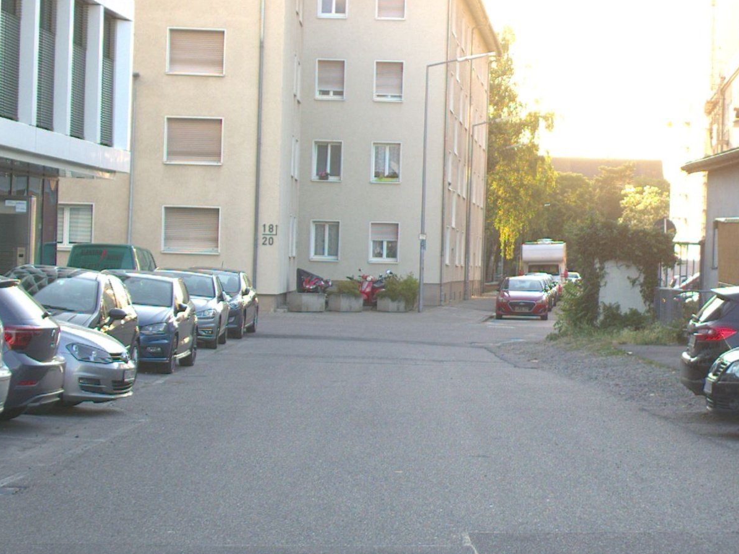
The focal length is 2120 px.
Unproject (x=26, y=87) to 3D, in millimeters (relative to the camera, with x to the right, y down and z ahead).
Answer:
(-6268, -3450, 39068)

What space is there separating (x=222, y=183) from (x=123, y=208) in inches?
125

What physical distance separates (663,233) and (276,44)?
21.5 meters

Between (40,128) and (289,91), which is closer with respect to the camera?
(40,128)

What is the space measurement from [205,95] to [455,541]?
54.8 m

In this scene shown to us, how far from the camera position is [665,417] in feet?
72.6

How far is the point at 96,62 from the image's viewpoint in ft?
145

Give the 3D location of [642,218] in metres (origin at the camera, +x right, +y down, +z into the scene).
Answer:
(6.15, -1.31, 47.57)

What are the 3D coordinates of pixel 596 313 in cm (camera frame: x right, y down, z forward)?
(514, 83, 4789)

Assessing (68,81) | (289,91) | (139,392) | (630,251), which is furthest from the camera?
(289,91)

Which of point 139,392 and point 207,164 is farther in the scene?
point 207,164

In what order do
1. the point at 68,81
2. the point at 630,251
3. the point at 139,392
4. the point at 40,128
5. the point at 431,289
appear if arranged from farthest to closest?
the point at 431,289, the point at 630,251, the point at 68,81, the point at 40,128, the point at 139,392

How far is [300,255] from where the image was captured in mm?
67043

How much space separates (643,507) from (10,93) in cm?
2536

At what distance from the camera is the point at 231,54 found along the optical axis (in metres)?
66.3

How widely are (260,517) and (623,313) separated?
1393 inches

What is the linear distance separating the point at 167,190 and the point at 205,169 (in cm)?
134

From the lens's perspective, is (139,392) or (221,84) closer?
(139,392)

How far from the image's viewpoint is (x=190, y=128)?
217ft

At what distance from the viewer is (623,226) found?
47.7 m

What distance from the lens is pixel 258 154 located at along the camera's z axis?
65946 millimetres

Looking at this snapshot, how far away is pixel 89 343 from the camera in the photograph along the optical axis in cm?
2182

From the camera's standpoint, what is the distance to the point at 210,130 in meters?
66.2
